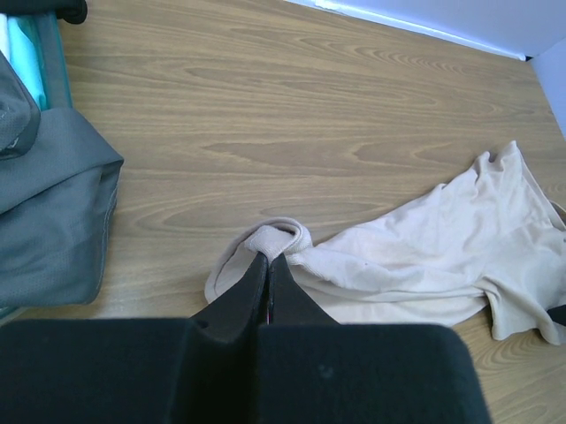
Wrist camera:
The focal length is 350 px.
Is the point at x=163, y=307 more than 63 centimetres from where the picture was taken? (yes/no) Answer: No
